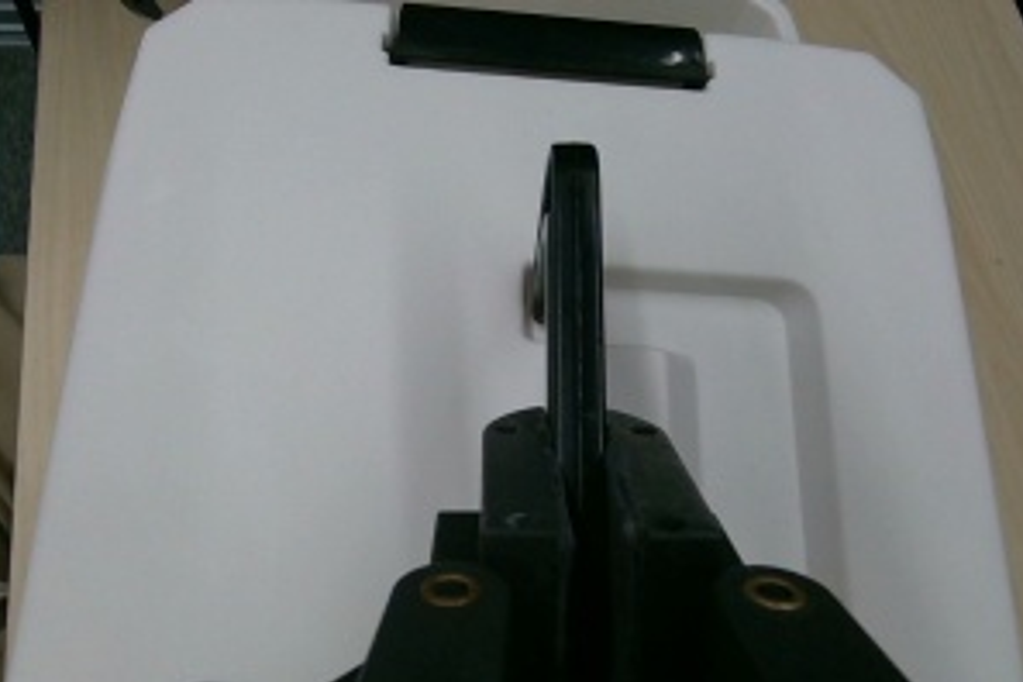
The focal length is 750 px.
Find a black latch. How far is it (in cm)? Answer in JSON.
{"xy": [545, 43], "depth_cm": 15.1}
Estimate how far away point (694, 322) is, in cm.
14.3
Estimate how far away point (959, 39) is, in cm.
48.1
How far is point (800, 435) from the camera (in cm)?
13.5
